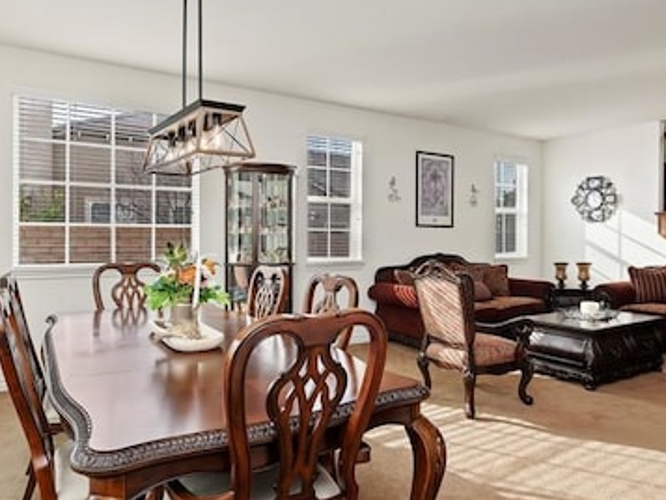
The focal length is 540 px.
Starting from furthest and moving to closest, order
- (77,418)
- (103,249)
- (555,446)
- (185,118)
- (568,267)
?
(568,267) > (103,249) > (555,446) > (185,118) > (77,418)

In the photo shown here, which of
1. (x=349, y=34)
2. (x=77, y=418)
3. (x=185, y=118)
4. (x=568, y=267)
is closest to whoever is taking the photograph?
(x=77, y=418)

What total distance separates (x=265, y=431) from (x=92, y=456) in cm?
40

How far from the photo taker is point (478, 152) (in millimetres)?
7382

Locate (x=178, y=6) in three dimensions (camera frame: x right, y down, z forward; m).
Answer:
(-0.99, -1.56, 3.45)

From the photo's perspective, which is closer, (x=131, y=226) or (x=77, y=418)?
(x=77, y=418)

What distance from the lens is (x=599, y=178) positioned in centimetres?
742

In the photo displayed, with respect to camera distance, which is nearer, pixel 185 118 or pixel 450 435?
pixel 185 118

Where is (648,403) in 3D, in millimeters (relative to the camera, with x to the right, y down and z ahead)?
(2312, 1124, 3932)

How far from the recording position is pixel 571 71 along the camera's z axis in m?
4.81

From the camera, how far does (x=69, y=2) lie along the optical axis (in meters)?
3.40

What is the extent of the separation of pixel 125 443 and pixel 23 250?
3.70 m

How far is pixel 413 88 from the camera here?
538 cm

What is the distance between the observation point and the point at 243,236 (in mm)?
5197

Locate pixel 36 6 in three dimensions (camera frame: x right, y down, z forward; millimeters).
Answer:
(-1890, -1557, 3459)

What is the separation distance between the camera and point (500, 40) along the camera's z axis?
4.03 m

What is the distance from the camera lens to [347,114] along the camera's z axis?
20.1 feet

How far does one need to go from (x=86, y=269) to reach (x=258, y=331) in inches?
152

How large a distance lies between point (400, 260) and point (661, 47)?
3.48 meters

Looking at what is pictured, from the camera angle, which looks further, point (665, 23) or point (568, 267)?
point (568, 267)

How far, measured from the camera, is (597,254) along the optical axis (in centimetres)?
748

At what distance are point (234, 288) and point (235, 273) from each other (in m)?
0.15

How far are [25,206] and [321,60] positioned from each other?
2.68 metres
